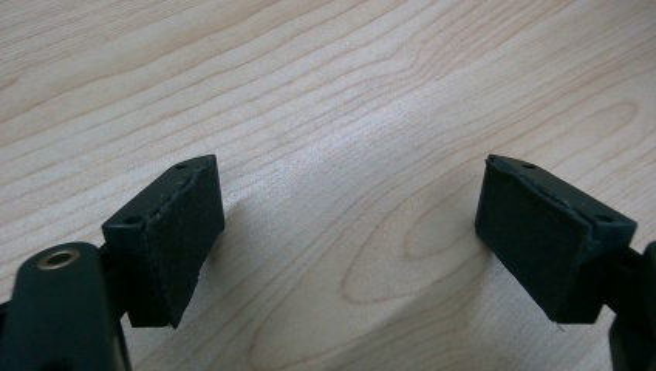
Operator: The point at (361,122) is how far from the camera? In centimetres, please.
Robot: ~11.7 centimetres
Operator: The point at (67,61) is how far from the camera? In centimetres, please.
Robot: ~12.6 centimetres
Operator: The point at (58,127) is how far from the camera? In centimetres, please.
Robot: ~11.4 centimetres
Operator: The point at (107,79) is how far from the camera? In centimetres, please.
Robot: ~12.3 centimetres
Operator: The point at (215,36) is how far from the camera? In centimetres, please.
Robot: ~13.2 centimetres
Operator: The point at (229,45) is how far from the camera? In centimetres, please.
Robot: ~13.0 centimetres
